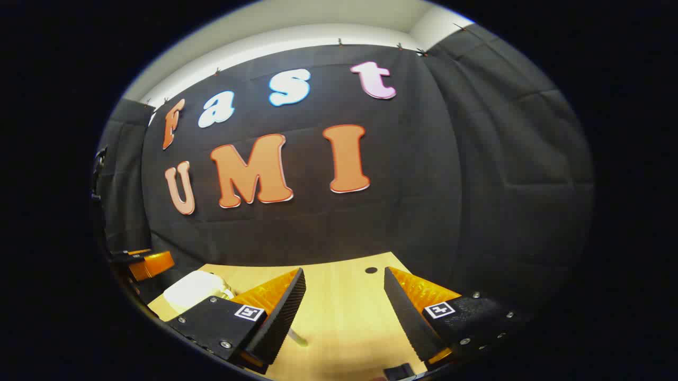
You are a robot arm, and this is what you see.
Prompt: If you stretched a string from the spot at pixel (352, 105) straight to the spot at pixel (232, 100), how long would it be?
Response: 21.5 inches

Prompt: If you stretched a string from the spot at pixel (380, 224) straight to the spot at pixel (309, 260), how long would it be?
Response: 15.0 inches

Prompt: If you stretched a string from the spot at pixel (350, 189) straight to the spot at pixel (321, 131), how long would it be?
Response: 11.3 inches

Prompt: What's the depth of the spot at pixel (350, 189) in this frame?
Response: 26.9 inches

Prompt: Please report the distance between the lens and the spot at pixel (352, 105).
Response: 23.9 inches

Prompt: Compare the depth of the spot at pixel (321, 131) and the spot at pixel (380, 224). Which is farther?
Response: the spot at pixel (380, 224)

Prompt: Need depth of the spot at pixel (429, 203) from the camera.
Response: 27.0 inches

